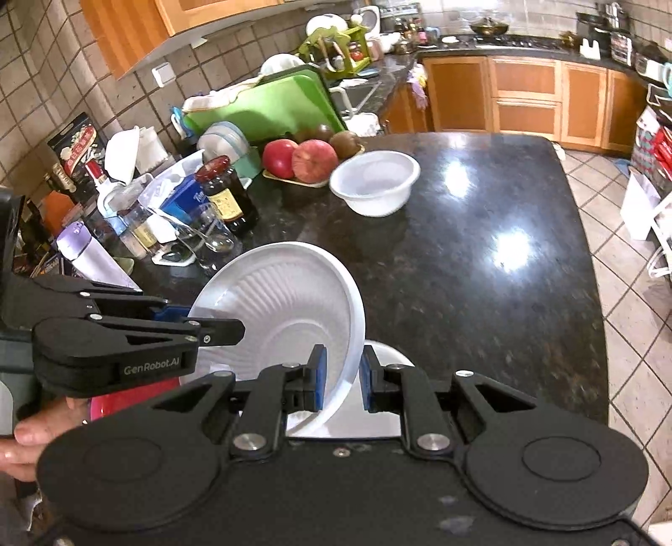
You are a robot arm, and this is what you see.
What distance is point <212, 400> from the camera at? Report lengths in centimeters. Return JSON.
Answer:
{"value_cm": 7.1}
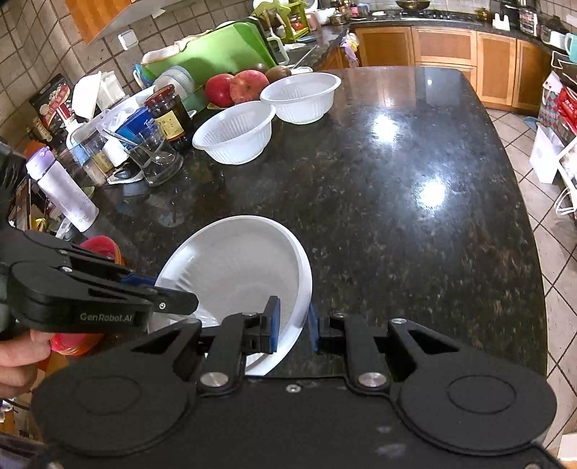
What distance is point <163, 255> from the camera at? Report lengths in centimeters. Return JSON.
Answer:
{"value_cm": 30.6}
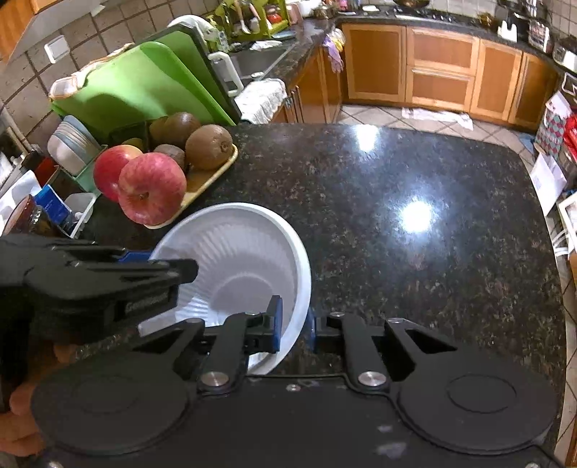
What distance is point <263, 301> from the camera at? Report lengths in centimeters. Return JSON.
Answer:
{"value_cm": 18.4}
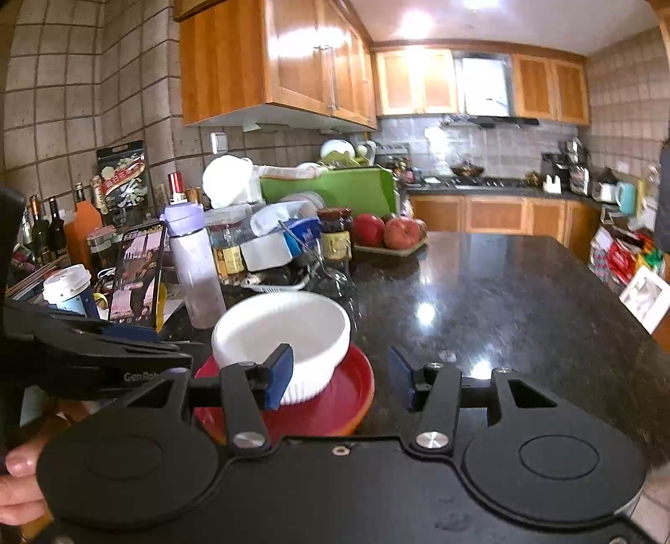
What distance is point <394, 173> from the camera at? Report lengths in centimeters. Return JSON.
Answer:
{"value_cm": 270.7}
